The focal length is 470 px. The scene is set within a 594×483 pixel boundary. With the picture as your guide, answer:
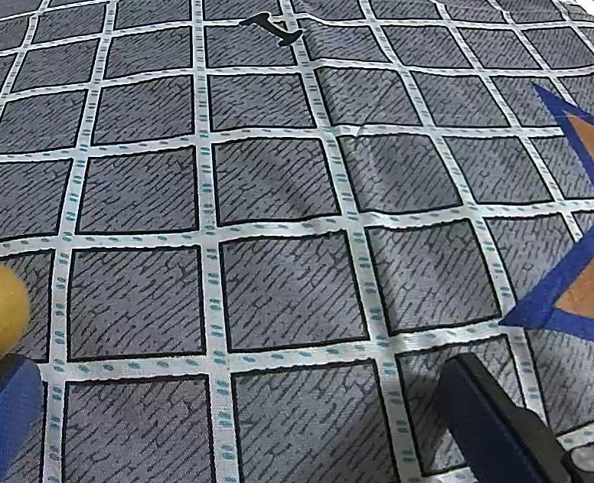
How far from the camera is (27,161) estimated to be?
0.474ft

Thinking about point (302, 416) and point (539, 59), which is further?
point (539, 59)

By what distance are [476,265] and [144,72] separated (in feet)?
0.473

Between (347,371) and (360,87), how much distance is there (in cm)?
11.3

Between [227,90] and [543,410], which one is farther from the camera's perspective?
[227,90]

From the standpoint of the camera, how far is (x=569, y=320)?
130 mm

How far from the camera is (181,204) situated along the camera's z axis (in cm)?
14.1

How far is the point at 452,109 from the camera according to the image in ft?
0.586

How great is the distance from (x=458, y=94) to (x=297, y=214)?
0.097m

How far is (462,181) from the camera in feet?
0.513

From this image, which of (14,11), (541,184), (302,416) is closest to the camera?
(302,416)

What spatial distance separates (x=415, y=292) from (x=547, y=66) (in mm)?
160

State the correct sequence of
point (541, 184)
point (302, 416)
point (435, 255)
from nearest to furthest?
point (302, 416) < point (435, 255) < point (541, 184)

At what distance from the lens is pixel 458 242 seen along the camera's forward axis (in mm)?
142

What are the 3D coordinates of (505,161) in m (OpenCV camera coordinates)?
(0.081, -0.030, 0.167)

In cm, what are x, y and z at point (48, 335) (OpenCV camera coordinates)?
(-6.6, 2.6, 11.2)

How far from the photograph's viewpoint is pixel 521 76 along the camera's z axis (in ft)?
0.655

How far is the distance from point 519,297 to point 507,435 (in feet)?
0.209

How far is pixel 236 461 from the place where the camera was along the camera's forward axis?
10.1cm

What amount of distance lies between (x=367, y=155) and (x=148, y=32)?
11.7 cm

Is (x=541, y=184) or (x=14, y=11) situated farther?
(x=14, y=11)

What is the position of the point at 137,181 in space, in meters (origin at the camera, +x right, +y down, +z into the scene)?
(-0.051, -0.019, 0.144)

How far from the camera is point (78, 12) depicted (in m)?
0.202
